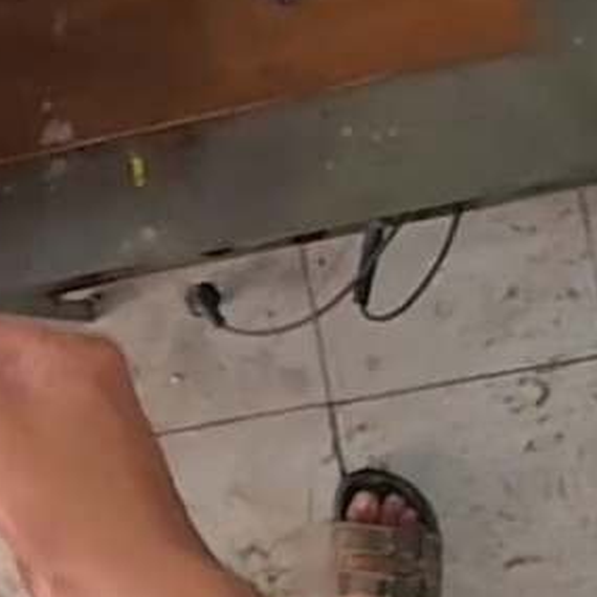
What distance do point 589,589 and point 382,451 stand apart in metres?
0.255

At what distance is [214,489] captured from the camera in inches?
52.15

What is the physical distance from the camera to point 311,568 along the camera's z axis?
4.237ft

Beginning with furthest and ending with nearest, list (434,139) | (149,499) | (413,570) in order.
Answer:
(413,570), (434,139), (149,499)

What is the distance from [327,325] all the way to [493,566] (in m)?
0.304

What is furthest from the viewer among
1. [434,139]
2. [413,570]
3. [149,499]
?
[413,570]

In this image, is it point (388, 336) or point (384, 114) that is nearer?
point (384, 114)

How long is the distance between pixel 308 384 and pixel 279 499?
12.6 centimetres

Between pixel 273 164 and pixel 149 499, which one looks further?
pixel 273 164

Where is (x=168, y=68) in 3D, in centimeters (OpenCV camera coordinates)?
(-7.7, -13.6, 73.0)

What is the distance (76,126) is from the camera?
0.741 m

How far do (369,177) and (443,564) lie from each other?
673mm

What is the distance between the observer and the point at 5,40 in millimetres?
742

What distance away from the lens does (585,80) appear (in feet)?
2.285

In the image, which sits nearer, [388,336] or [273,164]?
[273,164]

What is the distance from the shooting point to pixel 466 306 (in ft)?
4.238

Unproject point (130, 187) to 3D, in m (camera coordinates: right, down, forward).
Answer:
(-0.100, -0.066, 0.739)

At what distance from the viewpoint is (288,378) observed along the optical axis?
1.320 m

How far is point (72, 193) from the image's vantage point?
0.744 m

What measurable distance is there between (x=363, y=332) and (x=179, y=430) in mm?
225

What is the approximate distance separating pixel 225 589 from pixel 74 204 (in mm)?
390

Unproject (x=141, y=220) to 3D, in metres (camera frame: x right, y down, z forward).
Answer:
(-0.094, -0.046, 0.739)

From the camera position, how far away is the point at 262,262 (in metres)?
1.313
